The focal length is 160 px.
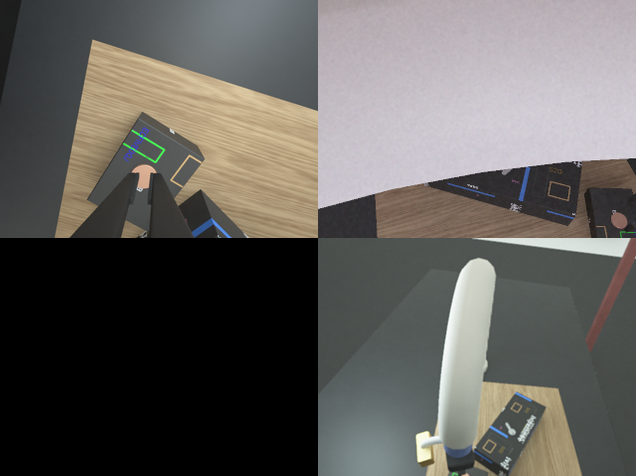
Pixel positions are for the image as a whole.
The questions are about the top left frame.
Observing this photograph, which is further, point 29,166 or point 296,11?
point 29,166

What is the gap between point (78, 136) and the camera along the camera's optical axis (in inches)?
6.41

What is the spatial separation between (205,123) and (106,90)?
0.100 metres

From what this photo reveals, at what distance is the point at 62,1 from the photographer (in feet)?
0.446

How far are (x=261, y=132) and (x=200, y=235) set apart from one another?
4.35 inches

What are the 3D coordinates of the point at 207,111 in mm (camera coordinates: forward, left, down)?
(156, -47, -7)

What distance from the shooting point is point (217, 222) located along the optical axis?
0.472 feet

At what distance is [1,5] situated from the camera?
0.313m

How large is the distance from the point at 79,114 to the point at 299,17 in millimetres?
213

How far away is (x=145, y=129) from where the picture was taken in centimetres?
13.0

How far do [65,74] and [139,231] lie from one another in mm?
189

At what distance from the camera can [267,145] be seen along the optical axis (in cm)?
16.4

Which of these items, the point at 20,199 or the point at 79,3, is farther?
the point at 20,199

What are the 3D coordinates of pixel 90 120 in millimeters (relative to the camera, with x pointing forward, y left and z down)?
(159, 67, 2)

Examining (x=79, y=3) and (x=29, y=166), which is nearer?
(x=79, y=3)

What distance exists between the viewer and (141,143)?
13.2 centimetres

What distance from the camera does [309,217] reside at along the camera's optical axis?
18.3 centimetres

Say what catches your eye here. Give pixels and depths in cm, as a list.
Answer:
- box (153, 152): 13.4 cm
- coin (144, 174): 13.7 cm
